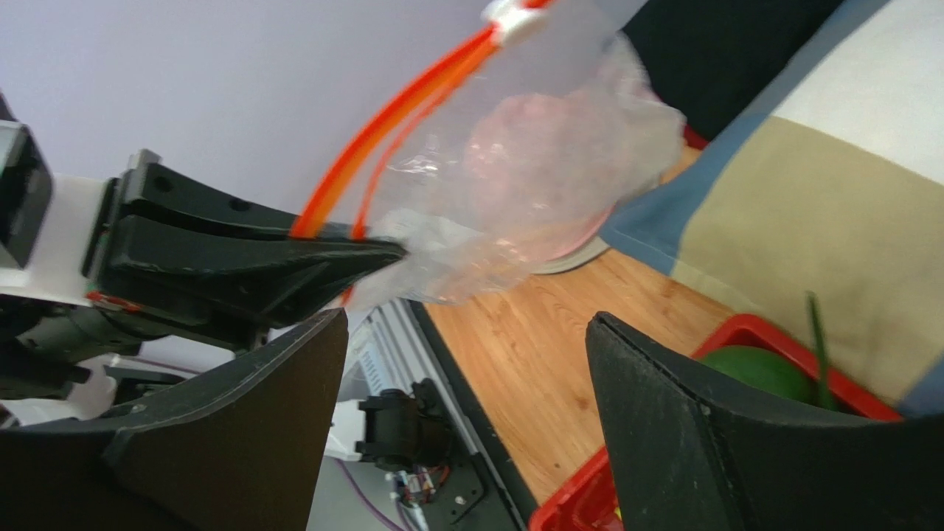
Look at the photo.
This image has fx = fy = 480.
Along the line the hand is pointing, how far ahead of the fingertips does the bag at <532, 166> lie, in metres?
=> Still 0.101 m.
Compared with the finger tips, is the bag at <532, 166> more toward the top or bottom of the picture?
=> The bag at <532, 166> is closer to the top edge than the finger tips.
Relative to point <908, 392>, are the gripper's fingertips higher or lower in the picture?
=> In the picture, the gripper's fingertips appear higher than point <908, 392>.
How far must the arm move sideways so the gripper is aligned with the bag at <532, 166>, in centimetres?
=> Should be 3.3 cm right.
